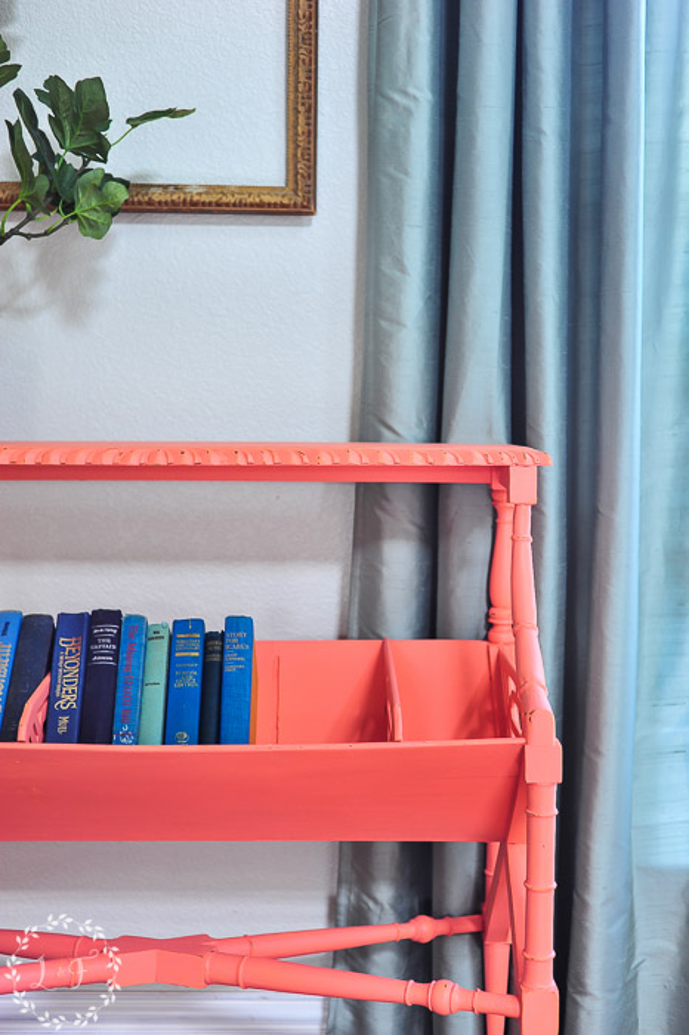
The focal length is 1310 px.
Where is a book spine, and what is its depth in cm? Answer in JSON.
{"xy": [67, 677], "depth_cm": 171.6}
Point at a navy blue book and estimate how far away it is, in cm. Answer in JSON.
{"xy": [101, 676], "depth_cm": 170.5}
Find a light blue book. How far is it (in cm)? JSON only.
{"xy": [129, 679], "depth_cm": 170.7}
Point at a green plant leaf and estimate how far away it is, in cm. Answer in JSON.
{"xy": [36, 133], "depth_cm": 173.3}
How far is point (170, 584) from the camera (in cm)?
202.0
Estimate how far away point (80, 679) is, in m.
1.72
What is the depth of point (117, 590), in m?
2.02
